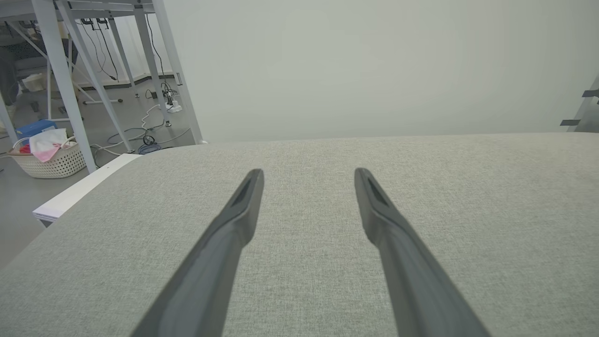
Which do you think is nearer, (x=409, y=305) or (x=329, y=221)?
(x=409, y=305)

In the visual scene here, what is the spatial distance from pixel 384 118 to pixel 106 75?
2712 mm

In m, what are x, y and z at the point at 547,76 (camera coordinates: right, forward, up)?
(0.688, 0.591, 0.233)

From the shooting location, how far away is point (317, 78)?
62.2cm

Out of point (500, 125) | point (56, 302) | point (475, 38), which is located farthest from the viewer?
point (500, 125)

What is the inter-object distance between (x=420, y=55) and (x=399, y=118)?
6.86 inches

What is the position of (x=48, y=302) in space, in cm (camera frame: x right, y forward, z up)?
(-23.5, 19.7, -13.4)

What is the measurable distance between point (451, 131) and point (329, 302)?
705mm

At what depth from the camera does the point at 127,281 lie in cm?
21.3

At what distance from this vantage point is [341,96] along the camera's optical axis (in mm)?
646

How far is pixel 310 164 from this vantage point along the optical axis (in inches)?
14.18

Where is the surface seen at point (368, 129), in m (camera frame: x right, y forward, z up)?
(0.214, 0.698, 0.097)

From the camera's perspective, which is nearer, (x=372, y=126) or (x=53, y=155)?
(x=372, y=126)

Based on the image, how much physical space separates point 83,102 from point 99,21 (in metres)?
0.787

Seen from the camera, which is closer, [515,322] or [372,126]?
[515,322]

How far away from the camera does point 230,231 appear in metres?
0.073

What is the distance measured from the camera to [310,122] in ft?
2.275

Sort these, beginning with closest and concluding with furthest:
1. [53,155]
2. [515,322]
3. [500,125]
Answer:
1. [515,322]
2. [500,125]
3. [53,155]

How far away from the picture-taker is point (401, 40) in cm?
56.1

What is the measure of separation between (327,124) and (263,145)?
1.005 ft

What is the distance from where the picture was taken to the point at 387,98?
2.113 ft

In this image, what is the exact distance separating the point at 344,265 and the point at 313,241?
3.9 cm

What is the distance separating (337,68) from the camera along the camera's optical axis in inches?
23.83
